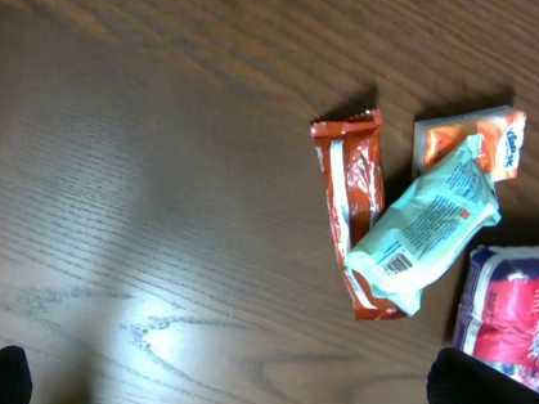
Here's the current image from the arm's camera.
i need the depth for the packet seen at (412,246)
Use inches.
Answer: ~11.4 in
How far does the packet seen at (412,246) sit to either side of the jaws? Use inches.
Answer: right: 5.1 in
